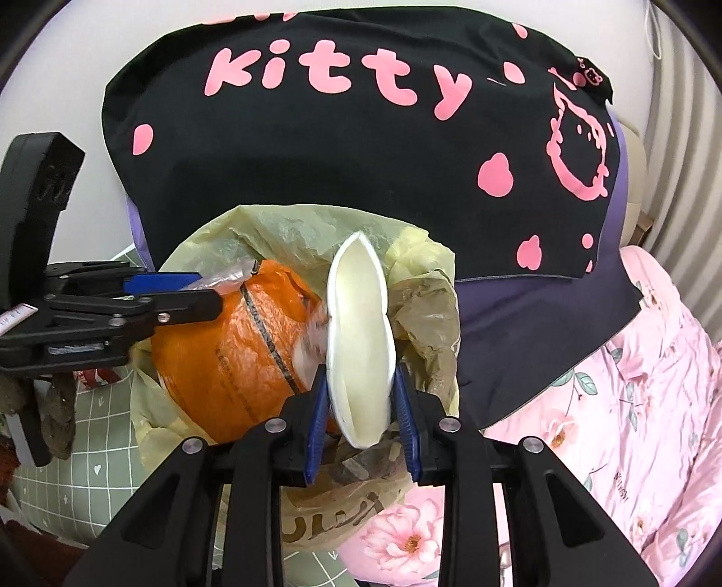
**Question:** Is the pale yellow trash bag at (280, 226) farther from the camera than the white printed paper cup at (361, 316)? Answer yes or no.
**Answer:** yes

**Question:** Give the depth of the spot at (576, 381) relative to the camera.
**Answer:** 15.0 inches

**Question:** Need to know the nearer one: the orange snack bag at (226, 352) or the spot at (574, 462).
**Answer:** the orange snack bag at (226, 352)

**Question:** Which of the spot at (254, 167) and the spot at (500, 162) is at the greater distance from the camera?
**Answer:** the spot at (500, 162)

